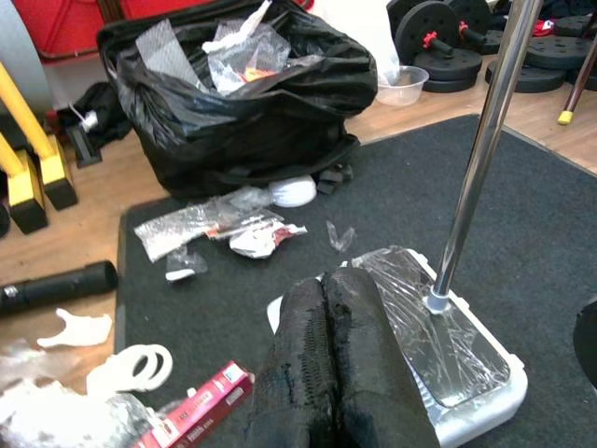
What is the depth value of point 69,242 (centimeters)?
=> 76.6
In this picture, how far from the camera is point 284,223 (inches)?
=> 28.4
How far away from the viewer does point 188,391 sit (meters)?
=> 0.481
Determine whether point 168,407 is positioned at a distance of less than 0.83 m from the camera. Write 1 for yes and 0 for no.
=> 1
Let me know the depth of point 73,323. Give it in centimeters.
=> 58.5
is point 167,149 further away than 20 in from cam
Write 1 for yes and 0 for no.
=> 1
